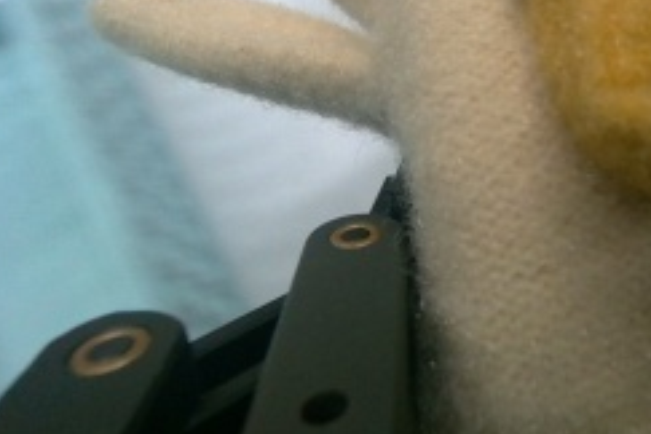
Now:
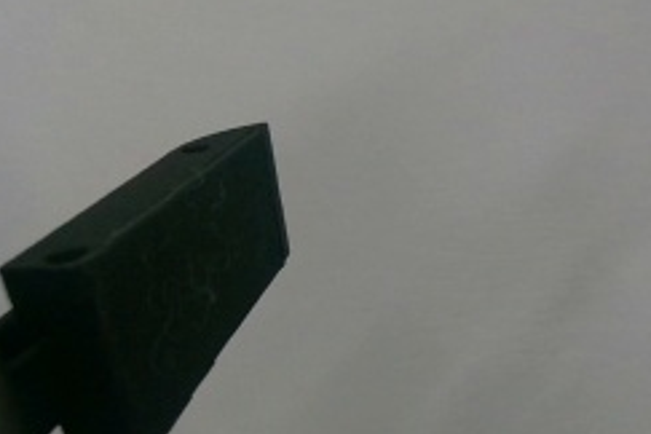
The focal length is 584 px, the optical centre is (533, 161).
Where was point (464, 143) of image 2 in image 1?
hidden
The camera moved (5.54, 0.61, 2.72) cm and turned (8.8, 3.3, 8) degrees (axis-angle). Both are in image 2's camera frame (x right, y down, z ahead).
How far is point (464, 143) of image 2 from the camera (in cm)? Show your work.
In image 1: hidden, so can't triangulate
Depth: about 22.5 cm
